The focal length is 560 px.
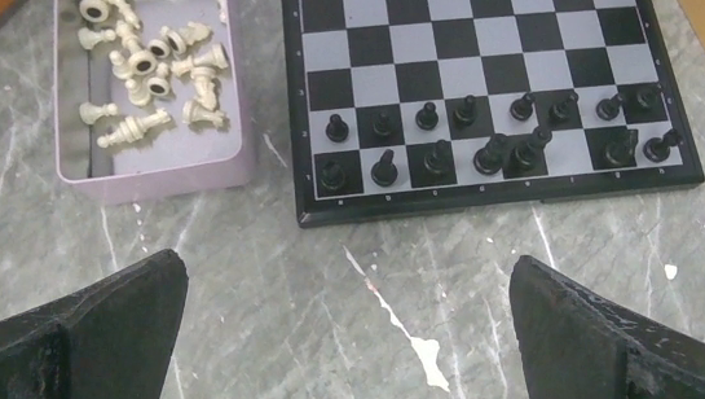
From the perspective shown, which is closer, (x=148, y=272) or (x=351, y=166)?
(x=148, y=272)

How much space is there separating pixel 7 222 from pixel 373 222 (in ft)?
0.824

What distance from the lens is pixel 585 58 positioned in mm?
402

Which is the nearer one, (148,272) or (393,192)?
(148,272)

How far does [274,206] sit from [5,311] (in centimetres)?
18.7

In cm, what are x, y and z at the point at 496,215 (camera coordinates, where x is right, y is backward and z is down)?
(10.0, -38.6, 1.1)

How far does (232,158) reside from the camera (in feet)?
1.141

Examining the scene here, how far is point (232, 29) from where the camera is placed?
1.250ft

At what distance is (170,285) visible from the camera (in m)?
0.138

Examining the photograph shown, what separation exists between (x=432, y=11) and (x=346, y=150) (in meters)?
0.129

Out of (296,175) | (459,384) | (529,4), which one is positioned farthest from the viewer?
(529,4)

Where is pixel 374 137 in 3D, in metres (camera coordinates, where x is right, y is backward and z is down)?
(0.015, -0.385, -0.042)

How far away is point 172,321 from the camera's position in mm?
142

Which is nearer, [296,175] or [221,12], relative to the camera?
[296,175]

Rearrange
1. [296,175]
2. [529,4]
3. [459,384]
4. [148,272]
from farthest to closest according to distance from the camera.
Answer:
[529,4], [296,175], [459,384], [148,272]

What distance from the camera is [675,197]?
1.274ft

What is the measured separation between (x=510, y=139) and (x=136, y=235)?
0.265m

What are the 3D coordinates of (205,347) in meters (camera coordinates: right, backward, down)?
(-0.095, -0.363, 0.095)

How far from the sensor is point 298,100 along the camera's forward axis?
394 millimetres

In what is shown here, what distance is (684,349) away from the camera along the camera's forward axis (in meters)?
0.083

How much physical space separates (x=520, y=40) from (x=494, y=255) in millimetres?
160

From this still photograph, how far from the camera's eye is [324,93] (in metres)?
0.395

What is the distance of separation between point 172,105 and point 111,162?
59 mm
